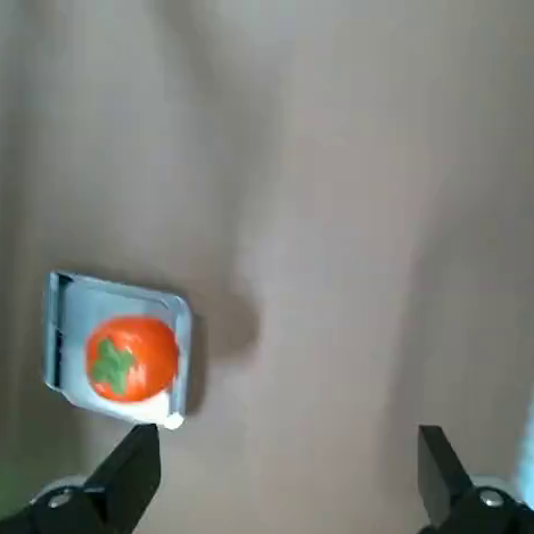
Operator: Should you shift left or right to be lined up with the tomato at pixel (133, 353)?
Robot: Left
Operator: Teleop check — nudging the hand 0.5 m forward, would it still be short of the tomato at pixel (133, 353)?
Robot: No
